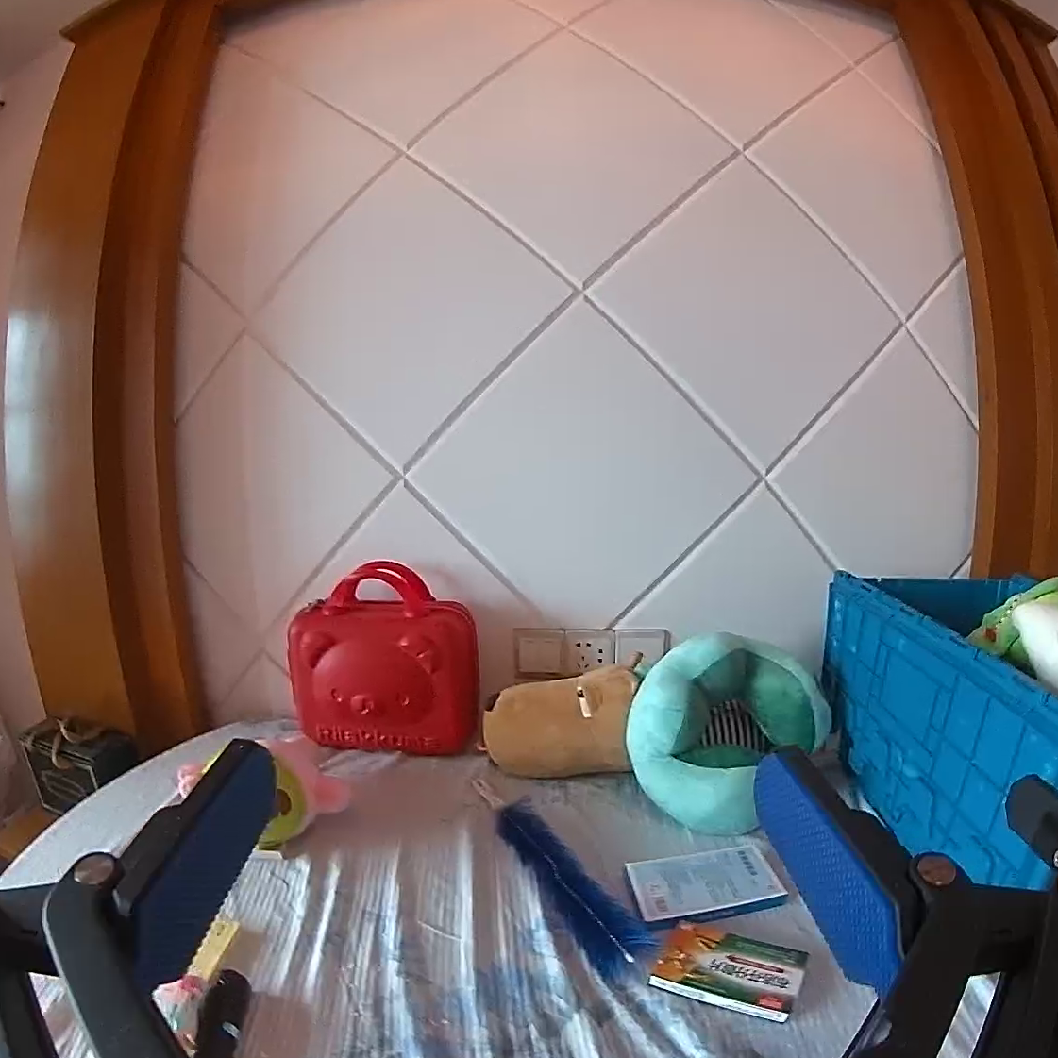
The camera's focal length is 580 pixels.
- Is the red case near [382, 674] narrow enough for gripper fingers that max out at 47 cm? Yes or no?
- yes
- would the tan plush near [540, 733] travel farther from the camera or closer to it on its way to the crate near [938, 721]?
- closer
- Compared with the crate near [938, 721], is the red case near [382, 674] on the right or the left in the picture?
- left
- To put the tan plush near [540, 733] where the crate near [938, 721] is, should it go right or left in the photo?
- right
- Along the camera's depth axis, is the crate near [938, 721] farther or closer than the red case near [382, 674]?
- closer
